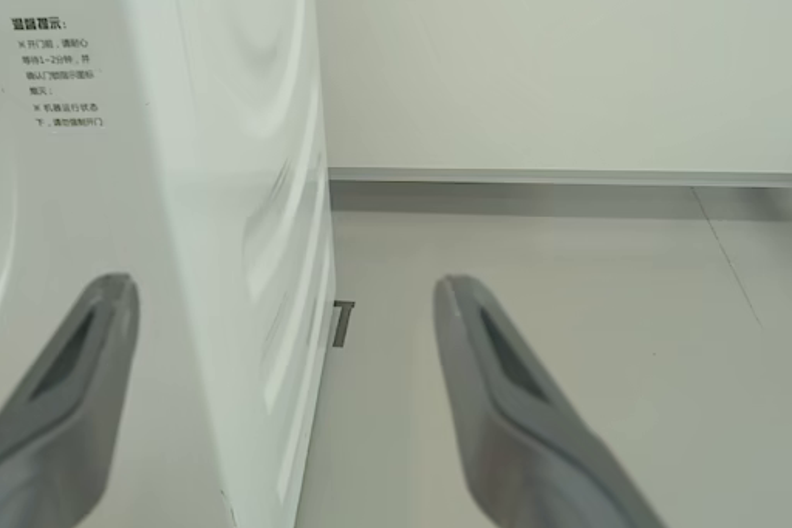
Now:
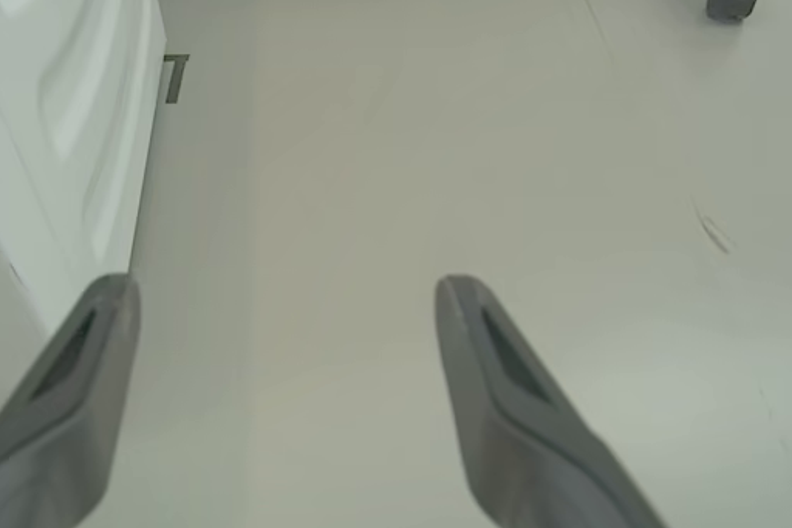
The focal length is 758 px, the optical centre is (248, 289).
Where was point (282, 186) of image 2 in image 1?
[441, 437]
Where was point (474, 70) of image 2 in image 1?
[627, 340]
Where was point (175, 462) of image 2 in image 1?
out of view
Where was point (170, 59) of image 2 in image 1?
[338, 305]
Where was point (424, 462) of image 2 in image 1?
out of view
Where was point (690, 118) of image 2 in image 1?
out of view
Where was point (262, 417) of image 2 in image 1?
out of view
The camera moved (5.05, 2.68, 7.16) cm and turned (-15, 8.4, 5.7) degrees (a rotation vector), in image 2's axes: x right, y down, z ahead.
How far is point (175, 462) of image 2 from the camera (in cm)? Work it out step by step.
Match in image 1: out of view, so can't triangulate
Estimated depth ≈ 51.8 cm
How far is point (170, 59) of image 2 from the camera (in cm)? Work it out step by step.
Match in image 1: (338, 305)
Lens distortion: small
With the camera's turn undone = (338, 305) rotated by (15, -8.4, -5.7) degrees = (218, 100)
Parallax in x = 218 − 170 = 48 px
Pixels from centre = 218 − 248 = -30 px
Depth = (focal length × move right − pixels from centre × move ahead) / parallax = (758 × 5.05 − (-30) × 7.16) / 48 = (3827.9 − (-214.8)) / 48 = 4042.7 / 48 = 84.2 cm
